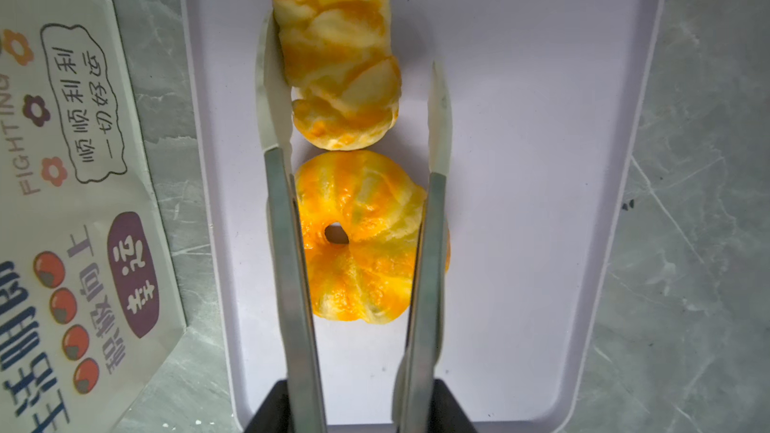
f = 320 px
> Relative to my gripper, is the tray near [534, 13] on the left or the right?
Right
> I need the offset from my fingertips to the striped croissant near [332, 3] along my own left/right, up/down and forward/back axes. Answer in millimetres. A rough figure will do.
Left 9 mm, then up 101 mm, then forward 95 mm
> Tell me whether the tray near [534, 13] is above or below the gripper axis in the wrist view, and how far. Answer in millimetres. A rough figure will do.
Up 101 mm
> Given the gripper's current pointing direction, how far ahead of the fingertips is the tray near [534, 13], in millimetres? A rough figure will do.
Roughly 158 mm
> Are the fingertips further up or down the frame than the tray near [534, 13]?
Down
